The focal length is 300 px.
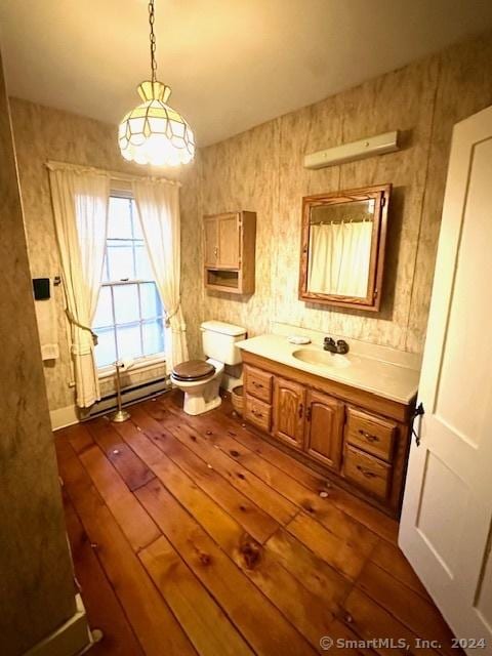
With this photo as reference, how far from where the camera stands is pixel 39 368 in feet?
3.23

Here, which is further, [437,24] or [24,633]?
[437,24]

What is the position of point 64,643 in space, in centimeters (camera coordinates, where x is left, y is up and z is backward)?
(69, -120, -115)

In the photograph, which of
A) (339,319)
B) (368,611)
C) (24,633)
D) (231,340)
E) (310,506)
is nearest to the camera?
(24,633)

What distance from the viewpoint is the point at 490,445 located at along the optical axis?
3.53 ft

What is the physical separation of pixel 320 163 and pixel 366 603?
2.60 m

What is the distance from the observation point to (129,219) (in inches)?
116

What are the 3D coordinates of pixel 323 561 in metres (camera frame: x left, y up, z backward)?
(-0.40, -1.21, -1.58)

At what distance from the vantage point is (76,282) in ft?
8.31

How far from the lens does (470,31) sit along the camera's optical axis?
153 cm

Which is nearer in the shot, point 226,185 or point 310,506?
point 310,506

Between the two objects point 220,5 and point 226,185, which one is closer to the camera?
point 220,5

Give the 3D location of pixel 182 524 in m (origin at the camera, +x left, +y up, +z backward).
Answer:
(0.37, -1.15, -1.78)

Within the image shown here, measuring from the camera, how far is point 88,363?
2.69 metres

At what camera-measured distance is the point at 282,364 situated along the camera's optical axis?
226 centimetres

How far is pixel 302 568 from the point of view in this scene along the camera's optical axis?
1.54 m

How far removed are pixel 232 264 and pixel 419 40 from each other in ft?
6.31

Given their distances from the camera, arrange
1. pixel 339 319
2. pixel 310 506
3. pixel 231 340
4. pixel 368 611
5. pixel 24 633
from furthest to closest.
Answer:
pixel 231 340
pixel 339 319
pixel 310 506
pixel 368 611
pixel 24 633

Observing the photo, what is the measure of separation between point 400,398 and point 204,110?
2496 millimetres

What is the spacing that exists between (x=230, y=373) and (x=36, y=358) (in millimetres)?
2452

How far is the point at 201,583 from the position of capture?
1461 millimetres

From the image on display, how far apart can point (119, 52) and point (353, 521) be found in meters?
3.03

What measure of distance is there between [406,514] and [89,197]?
3.11 meters
